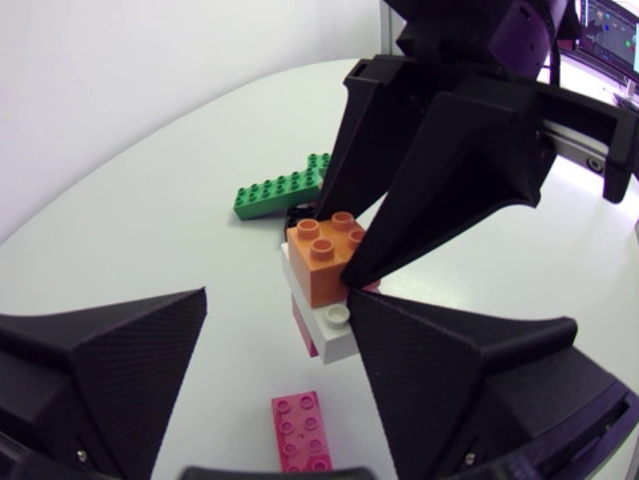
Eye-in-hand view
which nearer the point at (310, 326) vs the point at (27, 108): The point at (310, 326).
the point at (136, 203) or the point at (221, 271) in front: The point at (221, 271).
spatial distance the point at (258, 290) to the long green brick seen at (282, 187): 10.6 cm.
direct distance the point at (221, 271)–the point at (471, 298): 23.4 cm.
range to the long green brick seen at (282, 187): 30.0 cm.
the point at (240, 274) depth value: 27.5 cm.
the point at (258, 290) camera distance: 26.2 cm.
